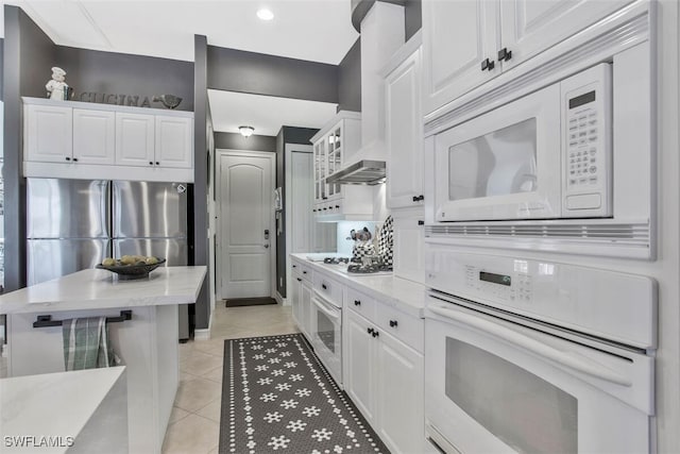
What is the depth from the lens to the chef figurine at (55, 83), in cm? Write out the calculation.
Opposite edges: (56, 66), (56, 100)
Physical span across the line of sight ≈ 32.6 cm
Span in the image = 100 - 66 = 34 px
Focal length ≈ 340 px
Depth = focal length × physical span / span in the image = 340 × 32.6 / 34 = 326.0 cm
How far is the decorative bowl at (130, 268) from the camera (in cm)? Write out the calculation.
Opposite edges: (96, 266), (164, 263)
Physical span across the line of sight ≈ 38.1 cm
Span in the image = √((164 - 96)² + (266 - 263)²) = 68 px
Depth = focal length × physical span / span in the image = 340 × 38.1 / 68 = 190.5 cm
